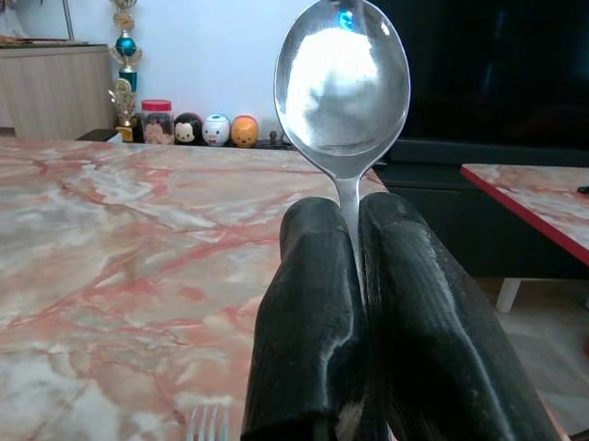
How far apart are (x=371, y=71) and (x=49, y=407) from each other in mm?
274

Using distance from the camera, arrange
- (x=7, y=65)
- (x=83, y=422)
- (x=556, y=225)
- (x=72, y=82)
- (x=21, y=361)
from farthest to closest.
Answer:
1. (x=72, y=82)
2. (x=7, y=65)
3. (x=556, y=225)
4. (x=21, y=361)
5. (x=83, y=422)

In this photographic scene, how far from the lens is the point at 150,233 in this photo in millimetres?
466

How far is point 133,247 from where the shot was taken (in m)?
0.43

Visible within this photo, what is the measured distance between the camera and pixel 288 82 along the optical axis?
0.396ft

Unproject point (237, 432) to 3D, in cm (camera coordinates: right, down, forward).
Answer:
(-3.5, 12.9, 23.7)

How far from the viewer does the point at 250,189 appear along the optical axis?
62.2cm

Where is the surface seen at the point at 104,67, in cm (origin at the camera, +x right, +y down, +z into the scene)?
(-66.2, -53.1, 134.0)

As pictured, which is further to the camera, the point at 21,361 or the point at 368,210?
the point at 21,361

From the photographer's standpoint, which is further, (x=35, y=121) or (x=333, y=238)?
(x=35, y=121)

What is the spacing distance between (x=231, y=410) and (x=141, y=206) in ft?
1.19

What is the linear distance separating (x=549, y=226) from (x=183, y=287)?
518 millimetres

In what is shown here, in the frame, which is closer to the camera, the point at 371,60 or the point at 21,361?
the point at 371,60

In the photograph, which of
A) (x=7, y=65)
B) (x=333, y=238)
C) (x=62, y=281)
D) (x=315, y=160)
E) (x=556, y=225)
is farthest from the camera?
(x=7, y=65)

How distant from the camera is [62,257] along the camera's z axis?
0.41 meters

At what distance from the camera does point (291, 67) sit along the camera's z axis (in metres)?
0.12

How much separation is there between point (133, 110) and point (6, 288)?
46.75 inches

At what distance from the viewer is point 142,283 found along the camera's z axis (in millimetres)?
371

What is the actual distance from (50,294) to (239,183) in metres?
0.34

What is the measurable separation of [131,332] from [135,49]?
1342 millimetres

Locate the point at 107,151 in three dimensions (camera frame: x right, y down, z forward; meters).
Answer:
(-0.375, -0.138, 0.773)

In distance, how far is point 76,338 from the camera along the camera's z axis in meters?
0.30

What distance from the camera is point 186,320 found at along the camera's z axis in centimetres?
32.8
